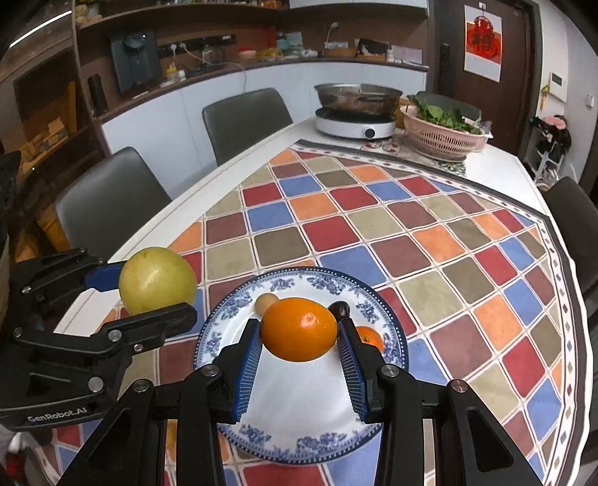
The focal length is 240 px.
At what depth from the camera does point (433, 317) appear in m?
0.240

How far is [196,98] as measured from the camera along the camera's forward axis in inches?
34.86

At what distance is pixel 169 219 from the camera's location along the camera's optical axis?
0.425 metres

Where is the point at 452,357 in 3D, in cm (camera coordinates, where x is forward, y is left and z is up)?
(20.1, -16.8, -12.1)

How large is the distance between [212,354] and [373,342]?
0.164 m

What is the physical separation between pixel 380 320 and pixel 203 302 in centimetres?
21.4

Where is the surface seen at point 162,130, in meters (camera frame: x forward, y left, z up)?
(0.812, 0.563, 0.479)

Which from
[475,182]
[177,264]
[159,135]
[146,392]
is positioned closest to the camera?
[146,392]

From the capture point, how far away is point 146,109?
0.705 meters

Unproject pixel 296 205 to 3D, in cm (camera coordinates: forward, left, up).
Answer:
(41.4, 0.5, 6.4)

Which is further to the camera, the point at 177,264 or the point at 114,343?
the point at 177,264

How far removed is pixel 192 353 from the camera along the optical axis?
23.2 centimetres

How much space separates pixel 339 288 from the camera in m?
0.271

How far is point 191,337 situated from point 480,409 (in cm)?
28.0

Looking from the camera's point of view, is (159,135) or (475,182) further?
(159,135)

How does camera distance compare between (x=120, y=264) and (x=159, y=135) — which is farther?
(x=159, y=135)

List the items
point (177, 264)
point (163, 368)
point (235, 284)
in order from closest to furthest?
point (177, 264), point (163, 368), point (235, 284)

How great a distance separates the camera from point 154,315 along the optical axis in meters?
0.099

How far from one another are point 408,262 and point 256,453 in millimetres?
288

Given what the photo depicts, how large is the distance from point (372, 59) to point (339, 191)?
1.601 meters

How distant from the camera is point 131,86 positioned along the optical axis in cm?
82.3

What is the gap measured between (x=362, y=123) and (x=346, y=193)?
0.908 ft

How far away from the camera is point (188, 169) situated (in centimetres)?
100.0
